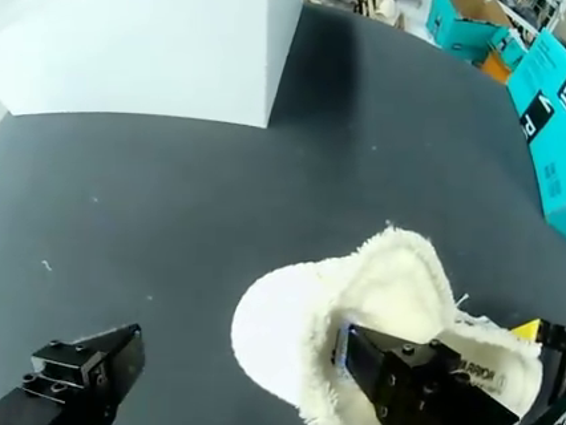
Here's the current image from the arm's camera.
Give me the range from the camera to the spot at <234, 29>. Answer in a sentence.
Its depth is about 0.152 m.
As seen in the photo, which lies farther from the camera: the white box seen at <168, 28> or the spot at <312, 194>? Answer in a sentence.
It's the spot at <312, 194>.
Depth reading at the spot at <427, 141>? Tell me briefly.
Approximately 0.261 m.
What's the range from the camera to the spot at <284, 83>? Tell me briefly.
Around 0.273 m.
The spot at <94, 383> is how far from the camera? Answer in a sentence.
Its depth is about 0.054 m.
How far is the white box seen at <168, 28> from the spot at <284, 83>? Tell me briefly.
Around 0.145 m, point to point.
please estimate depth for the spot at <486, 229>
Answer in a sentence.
The spot at <486, 229> sits about 0.229 m away.
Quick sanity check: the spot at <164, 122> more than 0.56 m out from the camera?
no
